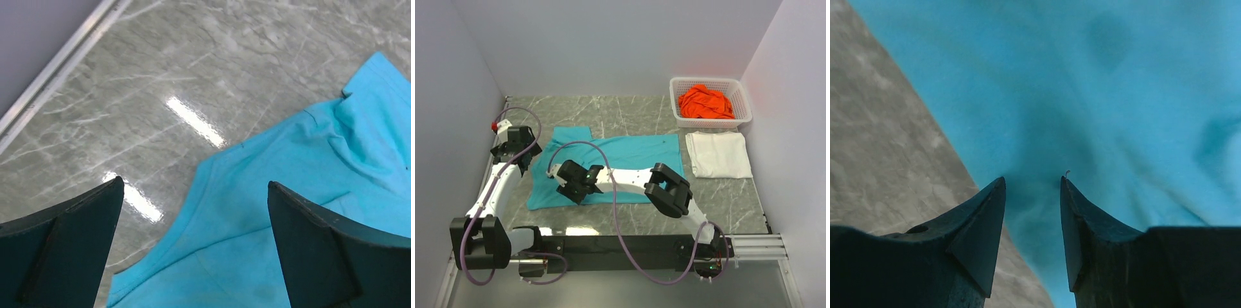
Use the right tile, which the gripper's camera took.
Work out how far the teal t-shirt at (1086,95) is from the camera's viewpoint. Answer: About 5.4 inches.
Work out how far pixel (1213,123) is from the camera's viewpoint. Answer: About 5.3 inches.
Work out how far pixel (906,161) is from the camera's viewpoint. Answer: About 6.2 inches.
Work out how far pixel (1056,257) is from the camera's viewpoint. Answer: About 6.8 inches.
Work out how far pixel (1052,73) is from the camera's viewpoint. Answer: About 5.4 inches.
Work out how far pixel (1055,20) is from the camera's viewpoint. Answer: About 5.1 inches.
